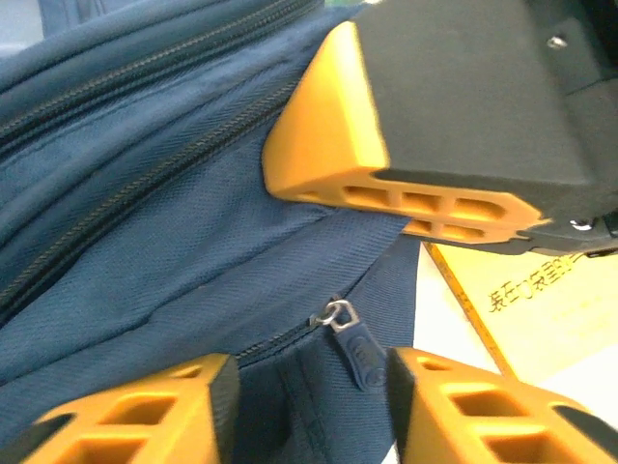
- distance camera point [484, 141]
- Looks like 6.2 centimetres.
- Find the distance between point [133, 318] and point [372, 246].
- Estimated: 5.5 centimetres.
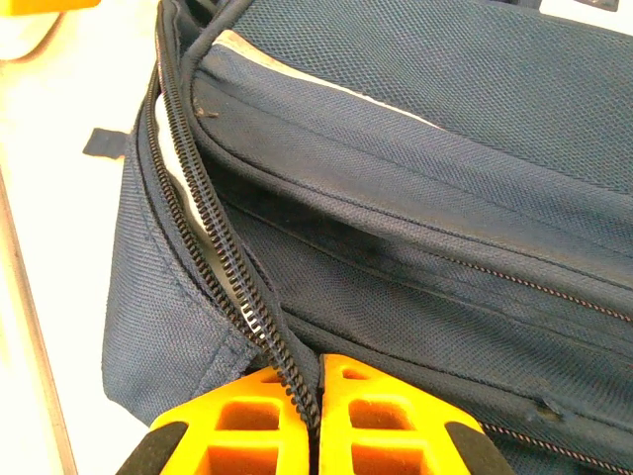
- distance camera point [103, 448]
- Looks like 26.0 centimetres.
- Find the distance between point [393, 420] and point [286, 375].
- Estimated: 2.2 centimetres.
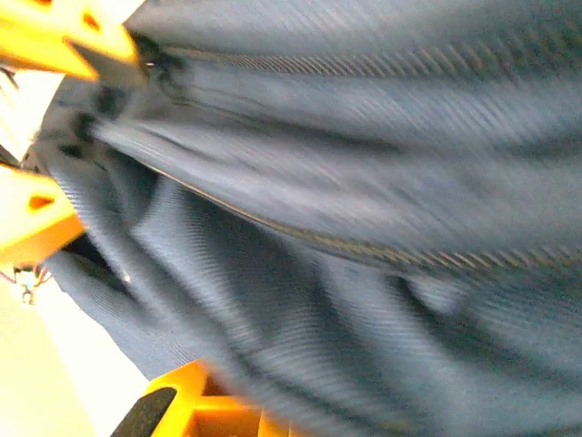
- distance camera point [346, 418]
- Looks like 6.0 centimetres.
- Find the distance between point [55, 318] and point [306, 407].
- Estimated: 40.3 centimetres.
